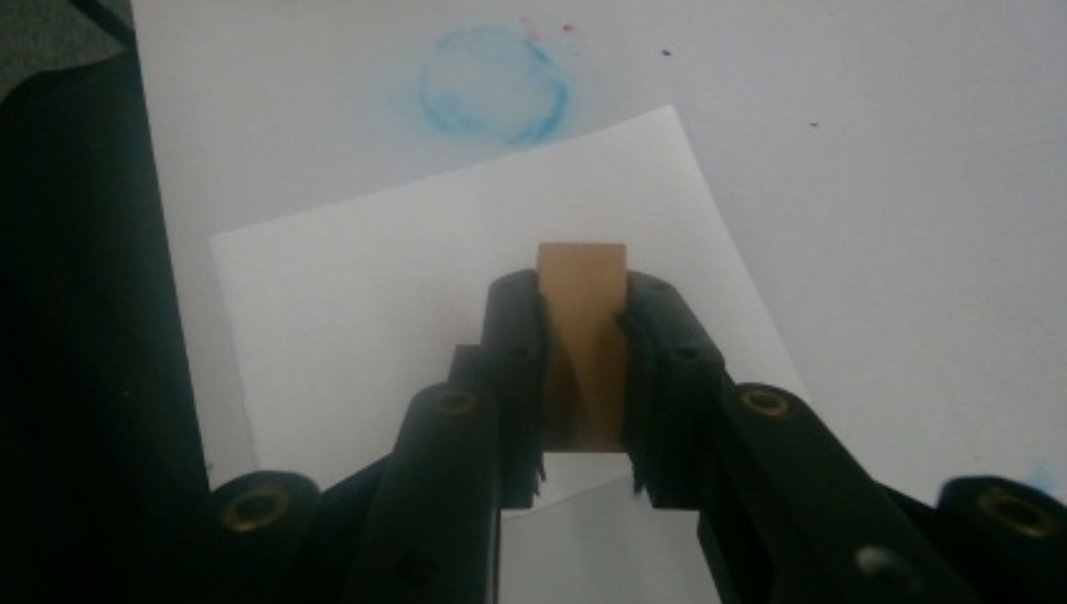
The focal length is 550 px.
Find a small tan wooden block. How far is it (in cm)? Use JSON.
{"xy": [580, 268], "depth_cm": 10.0}
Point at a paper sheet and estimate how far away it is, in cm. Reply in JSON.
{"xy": [358, 278], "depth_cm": 15.7}
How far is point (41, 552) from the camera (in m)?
0.133
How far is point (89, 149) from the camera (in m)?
0.158
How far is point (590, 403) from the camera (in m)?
0.096
